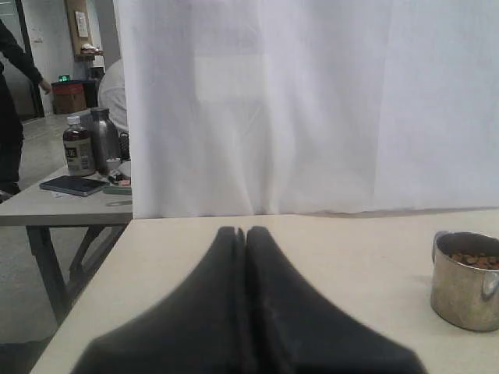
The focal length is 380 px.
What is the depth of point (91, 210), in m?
0.800
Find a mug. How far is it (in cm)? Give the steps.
Position in the image: (466, 280)
Endpoints: (464, 232), (464, 329)
Size in pixels = 329 - 232 = 97 px
True size ≈ 11.2 cm
Distance from the camera = focal length × true size / size in pixels = 380 × 11.2 / 97 = 43.9 cm
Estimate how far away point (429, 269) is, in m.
0.530
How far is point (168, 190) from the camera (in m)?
0.709
